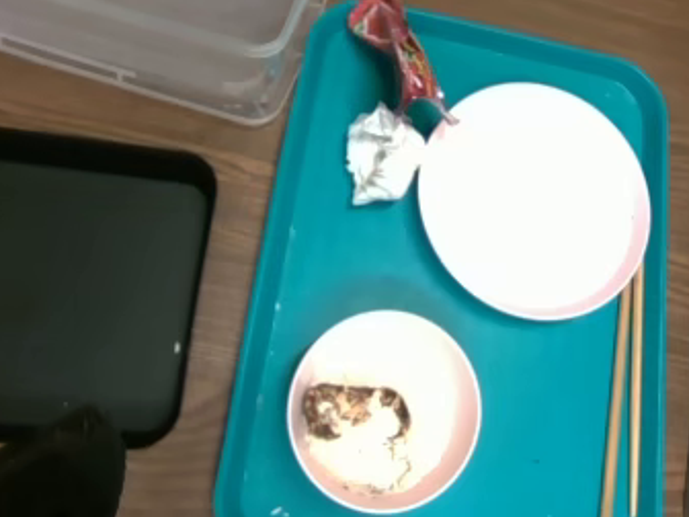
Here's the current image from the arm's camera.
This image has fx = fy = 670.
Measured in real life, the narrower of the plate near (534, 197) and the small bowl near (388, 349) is the small bowl.
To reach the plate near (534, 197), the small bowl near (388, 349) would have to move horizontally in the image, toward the right.
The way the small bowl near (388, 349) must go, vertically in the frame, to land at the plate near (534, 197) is up.
